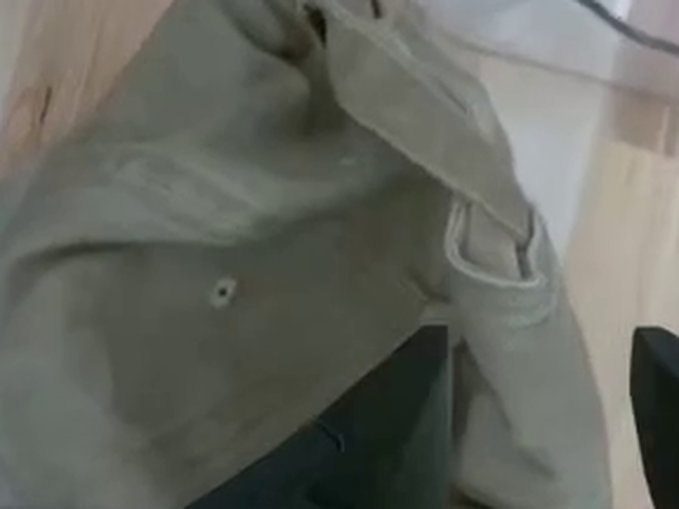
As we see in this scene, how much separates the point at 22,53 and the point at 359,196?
102 mm

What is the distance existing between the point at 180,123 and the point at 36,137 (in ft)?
0.17

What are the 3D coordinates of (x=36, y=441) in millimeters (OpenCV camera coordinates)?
(-70, 44, 198)

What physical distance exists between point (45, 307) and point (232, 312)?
4.7cm

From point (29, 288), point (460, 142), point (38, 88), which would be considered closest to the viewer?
point (460, 142)

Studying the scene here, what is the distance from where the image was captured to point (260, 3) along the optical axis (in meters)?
0.21

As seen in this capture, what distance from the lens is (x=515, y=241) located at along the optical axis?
0.16m

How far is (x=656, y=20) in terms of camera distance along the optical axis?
24.4 centimetres

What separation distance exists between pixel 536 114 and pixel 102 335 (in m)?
0.14

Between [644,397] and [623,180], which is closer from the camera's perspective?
[644,397]

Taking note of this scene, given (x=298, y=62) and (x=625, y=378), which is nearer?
(x=298, y=62)

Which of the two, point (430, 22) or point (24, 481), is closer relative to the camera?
point (24, 481)

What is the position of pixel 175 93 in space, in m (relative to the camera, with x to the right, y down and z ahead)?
(-0.042, -0.043, 0.211)

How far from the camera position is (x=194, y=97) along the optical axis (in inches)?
8.25

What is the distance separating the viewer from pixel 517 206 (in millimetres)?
157

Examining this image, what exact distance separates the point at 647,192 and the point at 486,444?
11.5 cm

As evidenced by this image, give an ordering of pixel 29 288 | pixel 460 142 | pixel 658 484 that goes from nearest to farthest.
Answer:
pixel 658 484
pixel 460 142
pixel 29 288

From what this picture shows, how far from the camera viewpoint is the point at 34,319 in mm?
197

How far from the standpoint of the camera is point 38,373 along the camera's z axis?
198mm

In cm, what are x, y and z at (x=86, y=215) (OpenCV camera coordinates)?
(-5.8, -0.9, 19.0)

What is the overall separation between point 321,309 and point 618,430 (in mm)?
114

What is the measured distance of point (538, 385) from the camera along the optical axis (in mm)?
171

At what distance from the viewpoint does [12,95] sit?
22.9 cm
